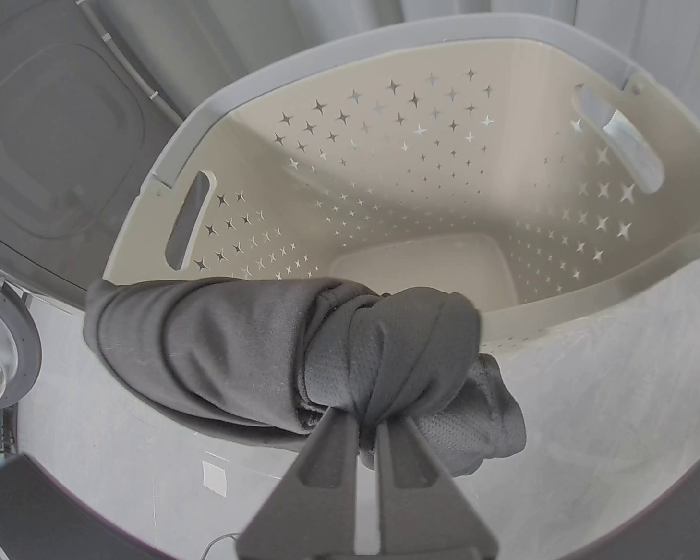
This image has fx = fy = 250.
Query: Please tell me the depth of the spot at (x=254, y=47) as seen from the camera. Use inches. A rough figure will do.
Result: 14 inches.
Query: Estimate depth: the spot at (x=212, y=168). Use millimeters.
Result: Roughly 233 millimeters.
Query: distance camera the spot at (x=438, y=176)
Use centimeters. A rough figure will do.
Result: Around 29 centimeters.
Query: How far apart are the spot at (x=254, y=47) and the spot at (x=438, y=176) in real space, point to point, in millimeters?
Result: Close to 462 millimeters.
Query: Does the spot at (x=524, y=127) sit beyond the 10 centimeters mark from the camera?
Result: yes
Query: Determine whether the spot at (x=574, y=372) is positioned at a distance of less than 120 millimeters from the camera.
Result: no
